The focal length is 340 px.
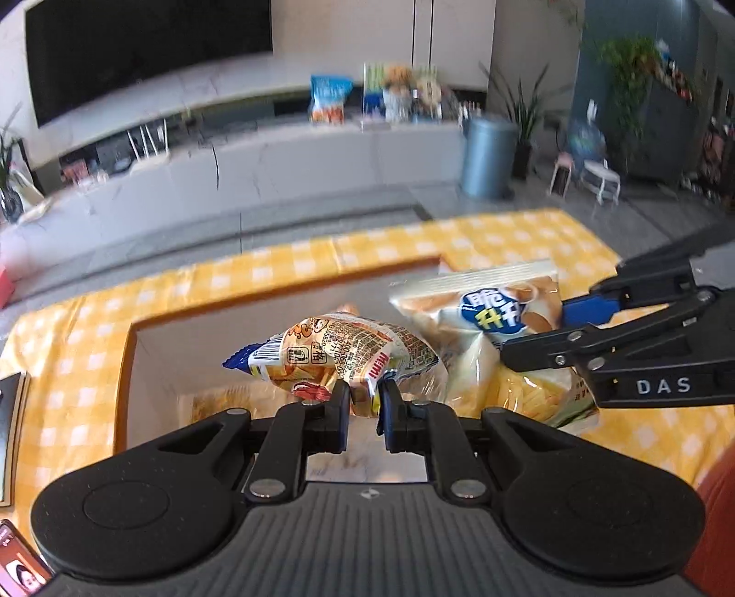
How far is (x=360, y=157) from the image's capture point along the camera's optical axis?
4.754ft

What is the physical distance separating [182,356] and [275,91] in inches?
58.72

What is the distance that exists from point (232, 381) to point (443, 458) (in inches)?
12.45

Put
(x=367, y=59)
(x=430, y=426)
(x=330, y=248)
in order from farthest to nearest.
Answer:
1. (x=367, y=59)
2. (x=330, y=248)
3. (x=430, y=426)

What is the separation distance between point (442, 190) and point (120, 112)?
1.629 metres

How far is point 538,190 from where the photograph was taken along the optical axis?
1686mm

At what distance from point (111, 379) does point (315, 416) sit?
38.4cm

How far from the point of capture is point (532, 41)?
140.1 centimetres

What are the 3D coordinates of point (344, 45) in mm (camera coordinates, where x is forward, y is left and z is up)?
(1262, 113, 1213)

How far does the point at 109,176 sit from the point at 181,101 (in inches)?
18.68

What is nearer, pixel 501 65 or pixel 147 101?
pixel 147 101

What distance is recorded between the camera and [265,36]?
105.9 centimetres

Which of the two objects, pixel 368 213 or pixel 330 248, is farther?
pixel 368 213

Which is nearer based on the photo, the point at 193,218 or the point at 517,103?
the point at 193,218

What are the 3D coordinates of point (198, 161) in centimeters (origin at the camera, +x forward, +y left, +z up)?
(121.5, 70.5, 60.1)

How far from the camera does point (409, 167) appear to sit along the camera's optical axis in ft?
5.082

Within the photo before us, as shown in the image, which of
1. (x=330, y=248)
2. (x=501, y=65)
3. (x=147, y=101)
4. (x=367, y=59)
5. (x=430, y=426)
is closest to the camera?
(x=430, y=426)

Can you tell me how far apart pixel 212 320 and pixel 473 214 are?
1.360 m

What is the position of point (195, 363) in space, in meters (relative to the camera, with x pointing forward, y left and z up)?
(0.313, 0.175, -0.057)

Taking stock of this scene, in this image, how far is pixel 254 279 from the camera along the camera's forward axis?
0.471 metres

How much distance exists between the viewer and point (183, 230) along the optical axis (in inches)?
52.15

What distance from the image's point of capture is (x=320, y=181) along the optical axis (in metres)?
1.466

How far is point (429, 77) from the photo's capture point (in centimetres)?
144.3
